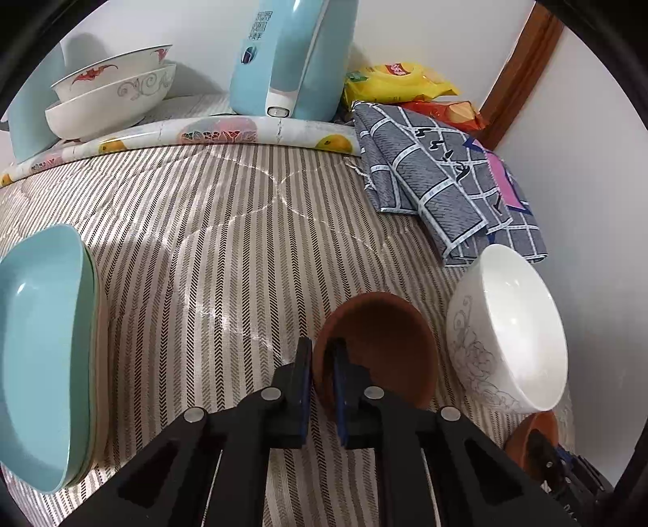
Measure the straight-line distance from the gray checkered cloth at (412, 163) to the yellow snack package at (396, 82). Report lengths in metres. 0.199 m
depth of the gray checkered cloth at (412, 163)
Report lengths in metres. 0.177 m
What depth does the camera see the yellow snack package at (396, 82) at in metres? 0.253 m
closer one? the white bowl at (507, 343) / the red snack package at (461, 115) The white bowl
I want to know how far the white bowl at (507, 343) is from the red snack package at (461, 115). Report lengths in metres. 0.277 m
